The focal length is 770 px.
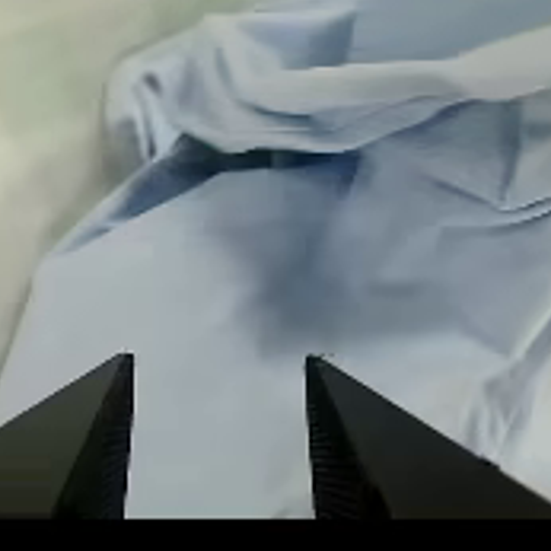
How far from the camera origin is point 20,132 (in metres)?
0.310

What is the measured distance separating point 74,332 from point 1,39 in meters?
0.126

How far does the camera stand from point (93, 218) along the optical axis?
0.329 metres

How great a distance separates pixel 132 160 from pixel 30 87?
0.171ft

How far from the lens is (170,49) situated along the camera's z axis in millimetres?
329

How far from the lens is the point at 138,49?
0.324 m

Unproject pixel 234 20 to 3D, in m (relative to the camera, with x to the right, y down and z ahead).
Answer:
(-0.018, -0.113, 0.337)

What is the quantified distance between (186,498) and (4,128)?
0.622ft

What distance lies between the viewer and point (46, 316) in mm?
327

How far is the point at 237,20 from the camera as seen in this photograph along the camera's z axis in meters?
0.337

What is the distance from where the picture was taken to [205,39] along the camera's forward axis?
1.091ft

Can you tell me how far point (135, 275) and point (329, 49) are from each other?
13.8 centimetres

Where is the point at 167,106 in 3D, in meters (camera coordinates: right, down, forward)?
(-0.047, -0.074, 0.333)

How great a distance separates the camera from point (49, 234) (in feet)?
1.056

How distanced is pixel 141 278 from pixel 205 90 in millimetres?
88

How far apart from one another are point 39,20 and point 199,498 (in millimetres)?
228

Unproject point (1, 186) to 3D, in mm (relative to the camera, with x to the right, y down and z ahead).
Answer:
(-113, -37, 311)

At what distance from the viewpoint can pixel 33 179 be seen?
1.035 ft
